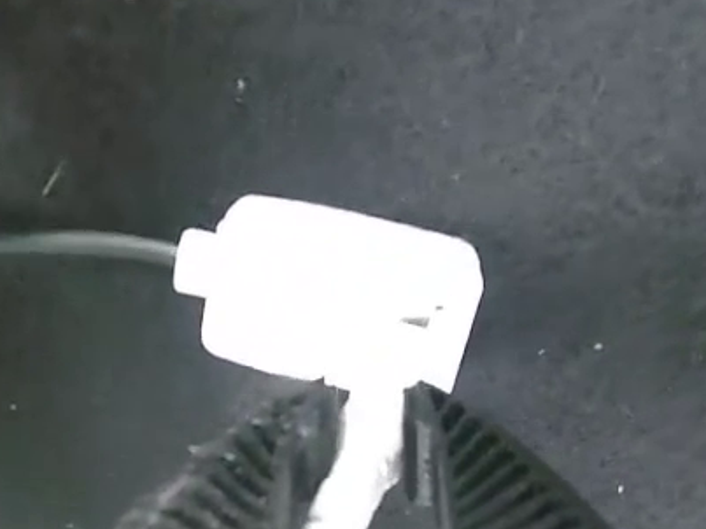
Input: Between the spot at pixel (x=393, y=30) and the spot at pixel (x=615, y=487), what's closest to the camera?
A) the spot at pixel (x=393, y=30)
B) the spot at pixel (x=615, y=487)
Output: A
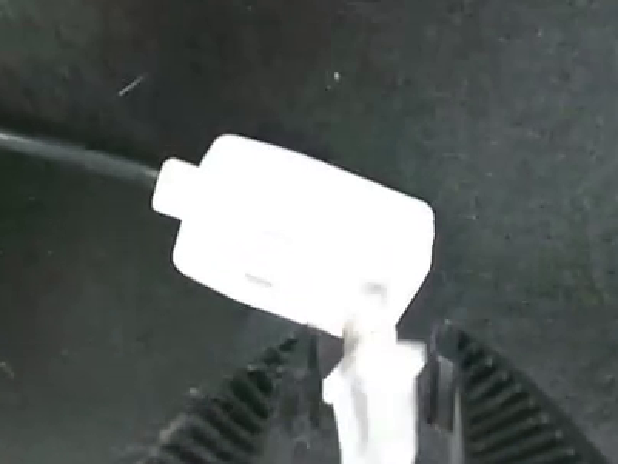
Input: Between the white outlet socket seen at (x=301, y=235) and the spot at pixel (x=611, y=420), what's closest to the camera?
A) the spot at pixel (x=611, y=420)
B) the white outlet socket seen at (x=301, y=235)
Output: B
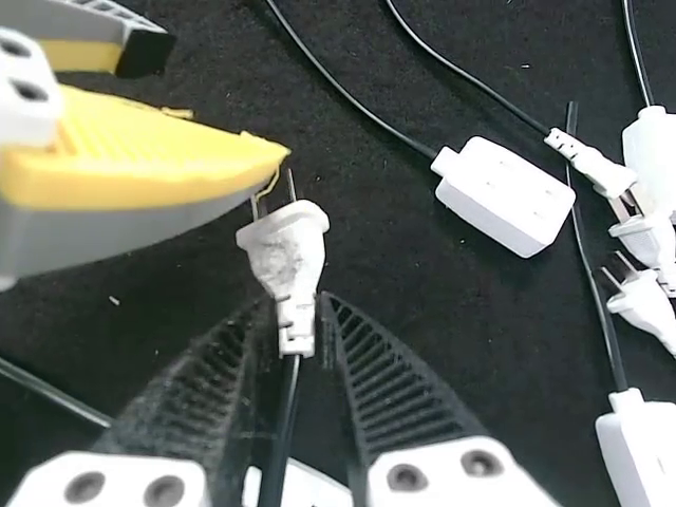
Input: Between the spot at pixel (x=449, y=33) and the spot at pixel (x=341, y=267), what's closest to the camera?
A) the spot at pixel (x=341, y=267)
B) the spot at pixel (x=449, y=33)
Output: A
